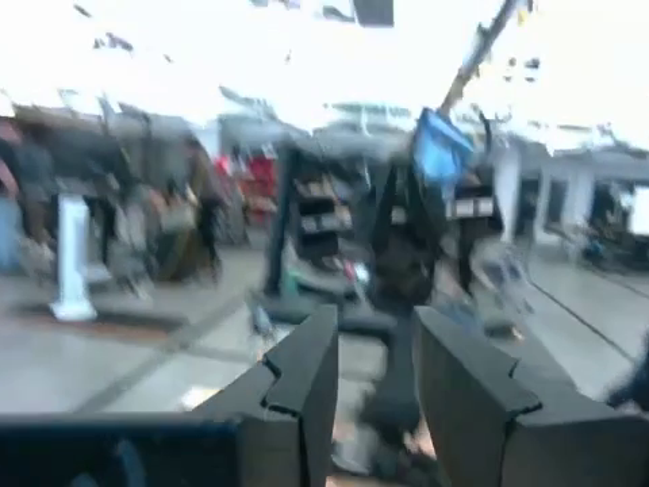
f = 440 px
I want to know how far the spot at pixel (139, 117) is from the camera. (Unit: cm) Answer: 420.1 centimeters, roughly.
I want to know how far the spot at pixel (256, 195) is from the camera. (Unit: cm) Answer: 459.5 centimeters, roughly.
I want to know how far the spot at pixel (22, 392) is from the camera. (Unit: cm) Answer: 244.4 centimeters, roughly.
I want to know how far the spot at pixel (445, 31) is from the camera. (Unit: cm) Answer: 379.0 centimeters, roughly.
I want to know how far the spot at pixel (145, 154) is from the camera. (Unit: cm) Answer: 427.9 centimeters, roughly.
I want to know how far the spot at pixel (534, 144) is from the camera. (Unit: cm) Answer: 418.4 centimeters, roughly.
